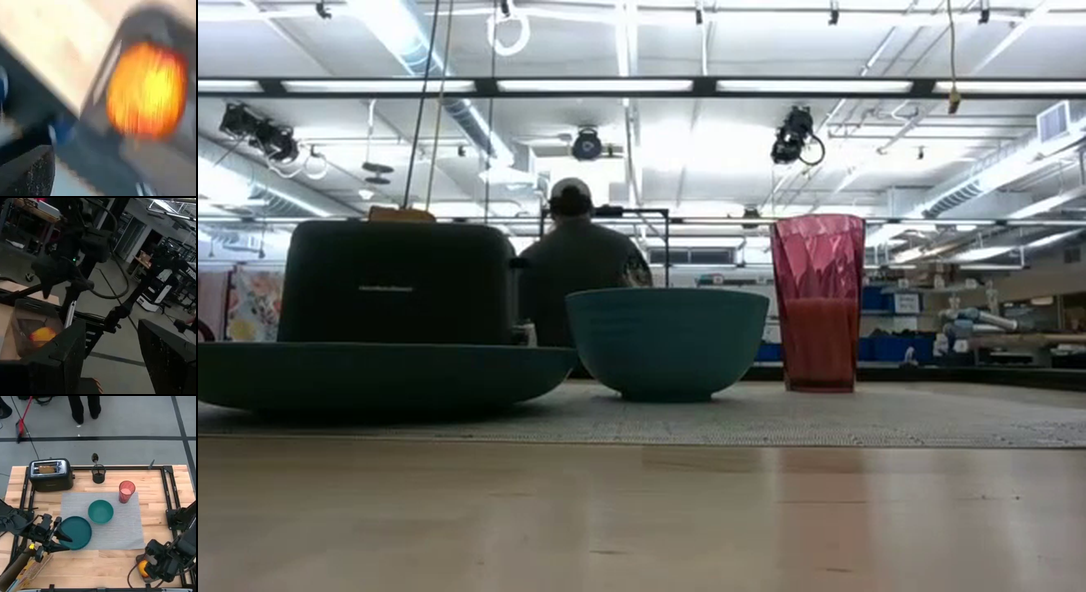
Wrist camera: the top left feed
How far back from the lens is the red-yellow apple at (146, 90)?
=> The red-yellow apple at (146, 90) sits about 21.5 centimeters away.
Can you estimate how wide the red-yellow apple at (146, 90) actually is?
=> My estimate is 7.1 centimeters.
